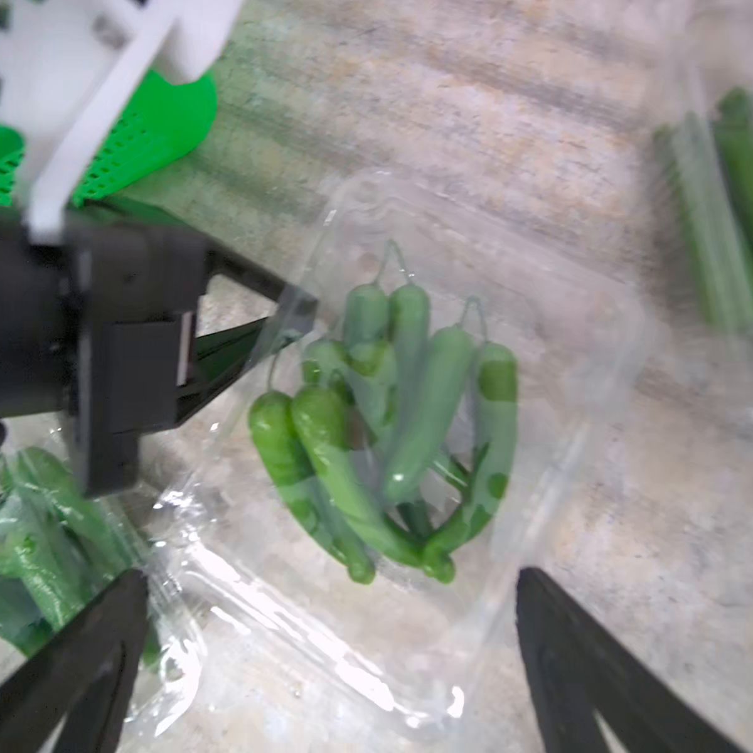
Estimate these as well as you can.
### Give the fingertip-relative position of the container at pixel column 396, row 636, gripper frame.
Right: 0.033 metres, down: 0.124 metres, forward: 0.071 metres.

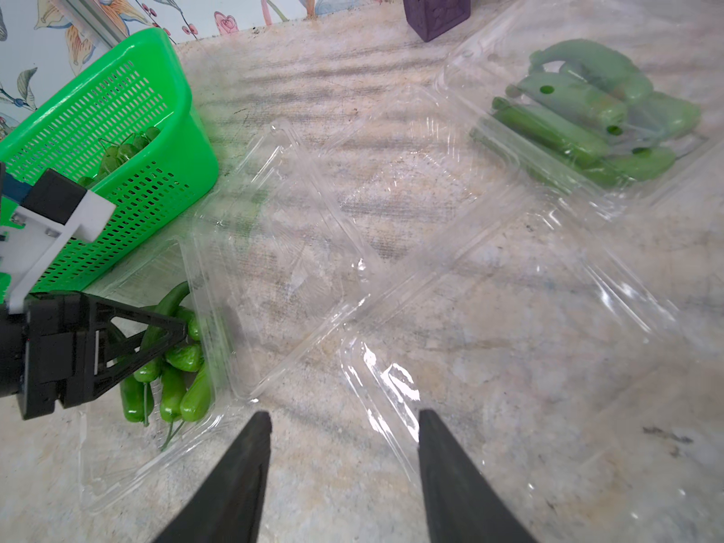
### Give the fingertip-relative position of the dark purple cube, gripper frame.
Right: 0.097 metres, up: 0.155 metres, forward: 0.361 metres.

